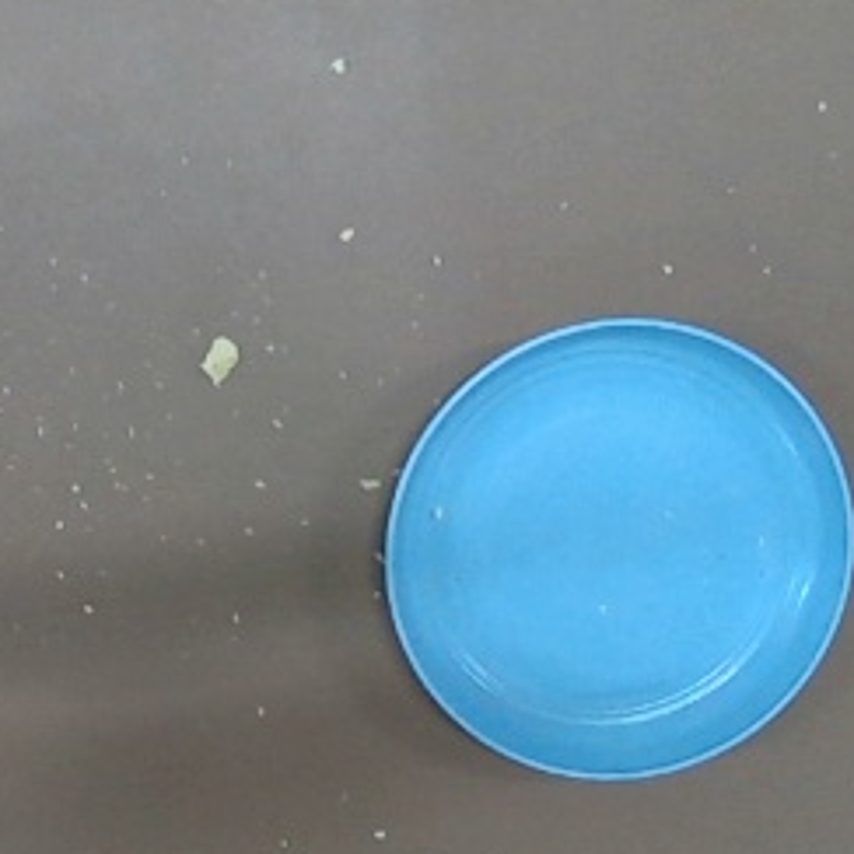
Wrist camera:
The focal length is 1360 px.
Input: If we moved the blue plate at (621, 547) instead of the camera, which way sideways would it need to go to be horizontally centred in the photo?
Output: Left.
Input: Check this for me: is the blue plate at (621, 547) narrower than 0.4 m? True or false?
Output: True.
